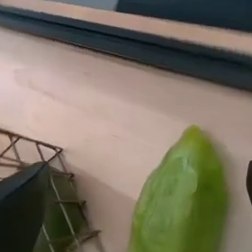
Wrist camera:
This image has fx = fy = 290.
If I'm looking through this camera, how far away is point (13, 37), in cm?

about 34.3 cm

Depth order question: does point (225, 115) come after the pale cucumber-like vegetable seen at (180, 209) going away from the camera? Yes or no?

yes

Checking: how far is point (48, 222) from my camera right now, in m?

about 0.220 m

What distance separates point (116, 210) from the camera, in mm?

about 238 mm

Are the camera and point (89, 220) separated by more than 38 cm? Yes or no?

no

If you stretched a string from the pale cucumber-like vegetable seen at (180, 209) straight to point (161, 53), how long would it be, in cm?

about 12.7 cm

